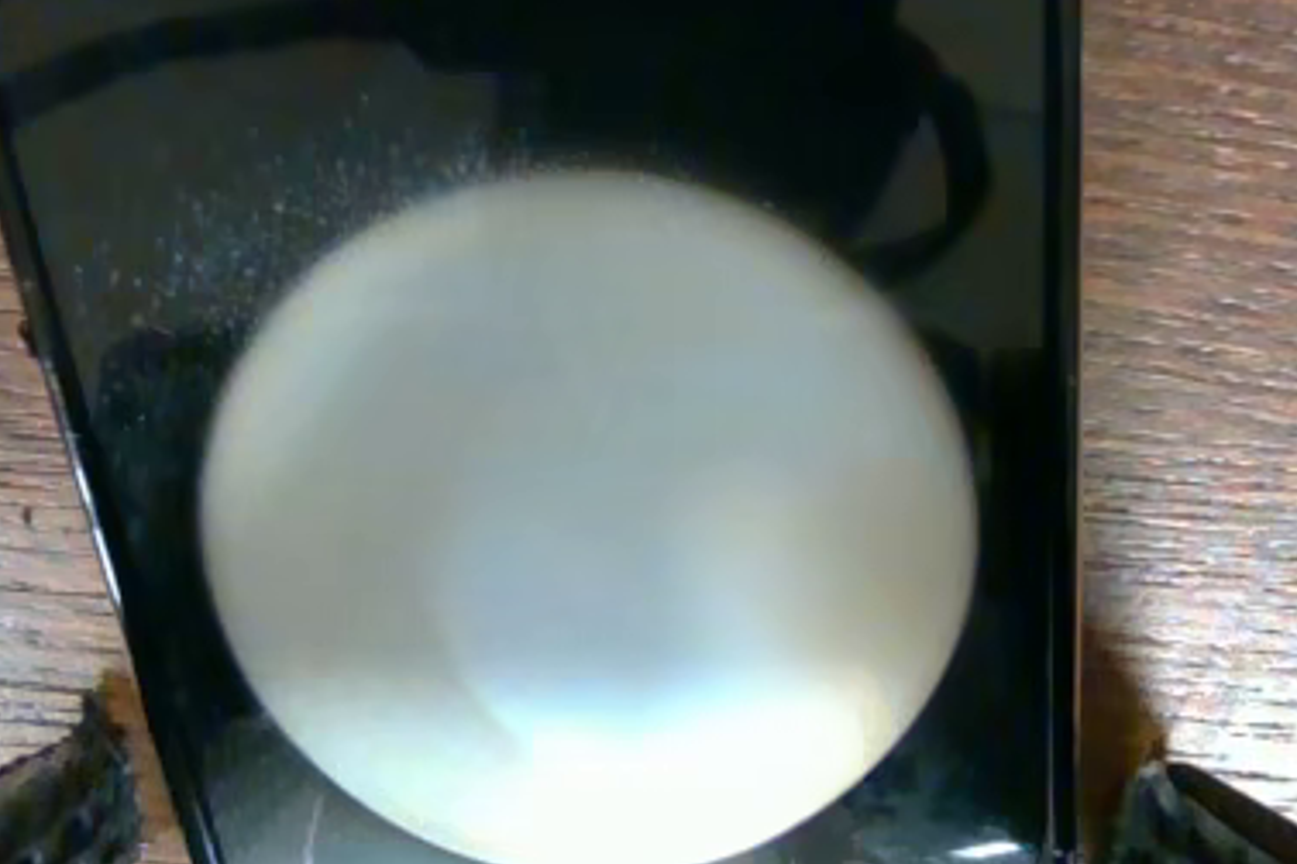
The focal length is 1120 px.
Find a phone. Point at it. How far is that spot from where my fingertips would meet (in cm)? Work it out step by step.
Where the fingertips would meet: at (635, 814), depth ≈ 9.5 cm
Phone: at (737, 5), depth ≈ 7.5 cm
Ahead = object depth - fingertip depth = 7.5 - 9.5 = -2.0 cm
Right of the fingertips ≈ 0.7 cm
Down from the fingertips ≈ -6.2 cm
Straight-line distance = √(ahead² + right² + down²) = √((-2.0)² + 0.7² + (-6.2)²) = 6.6 cm
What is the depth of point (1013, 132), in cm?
7.8
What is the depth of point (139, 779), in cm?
9.8
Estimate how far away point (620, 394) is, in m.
0.081
